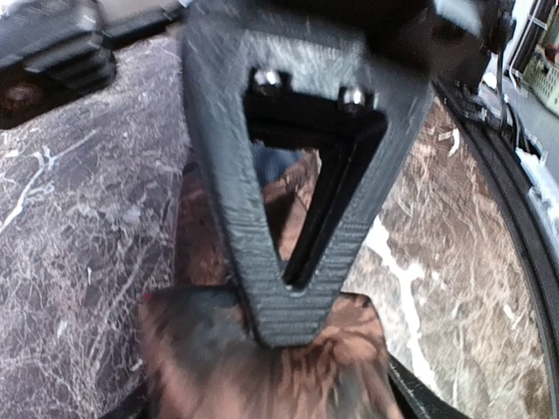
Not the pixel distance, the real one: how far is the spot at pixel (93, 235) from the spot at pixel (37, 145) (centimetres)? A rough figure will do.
about 12 centimetres
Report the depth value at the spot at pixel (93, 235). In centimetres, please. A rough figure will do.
about 14 centimetres
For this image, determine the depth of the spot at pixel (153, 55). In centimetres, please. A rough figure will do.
about 29 centimetres
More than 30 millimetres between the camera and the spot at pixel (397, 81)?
yes
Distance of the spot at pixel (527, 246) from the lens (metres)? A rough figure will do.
about 0.16 metres
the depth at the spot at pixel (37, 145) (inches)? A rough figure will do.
about 7 inches
